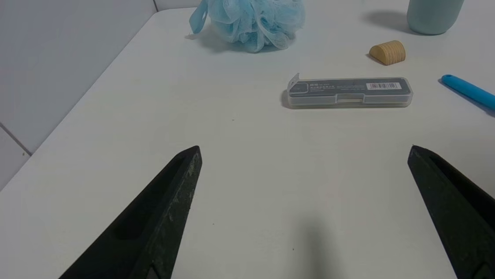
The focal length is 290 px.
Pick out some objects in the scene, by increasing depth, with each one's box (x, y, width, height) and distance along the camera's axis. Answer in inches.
1. clear plastic case: [287, 73, 126, 36], 11.0 in
2. blue bath pouf: [189, 0, 116, 53], 14.1 in

